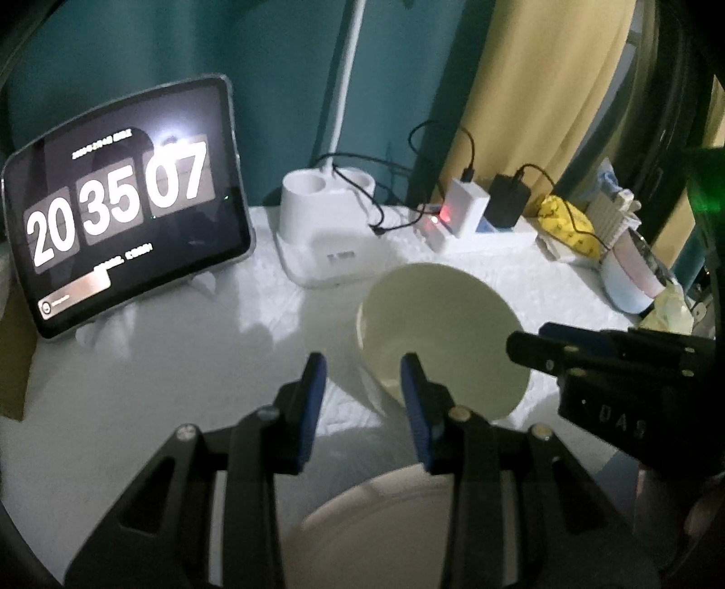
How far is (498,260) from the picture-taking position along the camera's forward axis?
324 millimetres

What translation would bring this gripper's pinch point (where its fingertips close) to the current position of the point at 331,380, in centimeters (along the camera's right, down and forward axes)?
(-2.1, 2.8, 6.1)

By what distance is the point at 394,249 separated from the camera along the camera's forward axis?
0.302 metres

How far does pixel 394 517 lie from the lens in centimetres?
11.7

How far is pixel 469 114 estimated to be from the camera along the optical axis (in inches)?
9.99

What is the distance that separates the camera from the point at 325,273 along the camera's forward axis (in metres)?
0.250

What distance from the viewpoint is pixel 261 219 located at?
29.0 cm

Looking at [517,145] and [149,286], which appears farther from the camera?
[517,145]

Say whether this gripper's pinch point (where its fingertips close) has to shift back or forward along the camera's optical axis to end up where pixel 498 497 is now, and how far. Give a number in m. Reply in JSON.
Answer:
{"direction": "back", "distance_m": 0.087}

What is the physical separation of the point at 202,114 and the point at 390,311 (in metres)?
0.227

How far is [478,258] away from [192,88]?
357 millimetres

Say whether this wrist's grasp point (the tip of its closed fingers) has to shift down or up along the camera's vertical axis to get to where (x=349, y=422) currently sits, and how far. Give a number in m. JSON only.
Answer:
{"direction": "down", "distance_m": 0.053}

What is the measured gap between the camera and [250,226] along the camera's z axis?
23.2 centimetres

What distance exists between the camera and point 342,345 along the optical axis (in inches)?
8.39

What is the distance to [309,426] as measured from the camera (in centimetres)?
8.0

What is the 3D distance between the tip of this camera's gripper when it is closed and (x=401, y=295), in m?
0.077

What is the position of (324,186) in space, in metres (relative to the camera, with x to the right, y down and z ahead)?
(-0.033, -0.098, 0.243)

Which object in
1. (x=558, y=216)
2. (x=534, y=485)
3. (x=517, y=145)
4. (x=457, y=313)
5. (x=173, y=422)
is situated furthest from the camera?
(x=558, y=216)

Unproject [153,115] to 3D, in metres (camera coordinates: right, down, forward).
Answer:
(-0.171, -0.146, 0.145)

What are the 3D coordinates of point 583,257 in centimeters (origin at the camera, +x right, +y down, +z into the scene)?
(37.0, -5.8, 35.0)

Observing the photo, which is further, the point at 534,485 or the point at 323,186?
the point at 323,186

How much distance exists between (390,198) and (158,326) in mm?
299

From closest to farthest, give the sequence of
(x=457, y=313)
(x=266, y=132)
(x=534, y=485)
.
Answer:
1. (x=534, y=485)
2. (x=457, y=313)
3. (x=266, y=132)

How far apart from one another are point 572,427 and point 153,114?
46.7 centimetres

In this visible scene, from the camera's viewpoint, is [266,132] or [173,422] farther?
[266,132]

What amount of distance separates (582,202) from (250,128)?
0.585 m

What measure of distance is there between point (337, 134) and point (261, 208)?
0.430 ft
